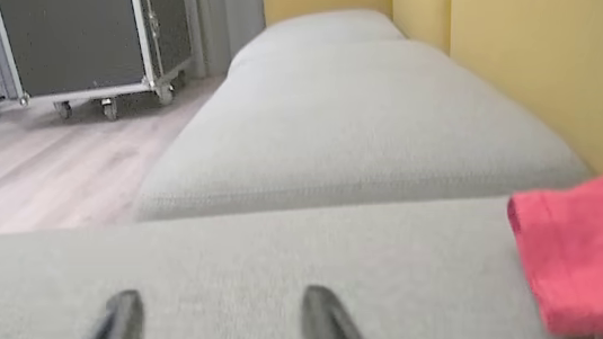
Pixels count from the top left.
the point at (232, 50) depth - 3.72 m.
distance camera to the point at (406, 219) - 0.44 m.
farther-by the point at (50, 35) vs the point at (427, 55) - 1.34 m.
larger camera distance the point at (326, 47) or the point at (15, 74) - The point at (15, 74).
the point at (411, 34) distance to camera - 2.08 m.
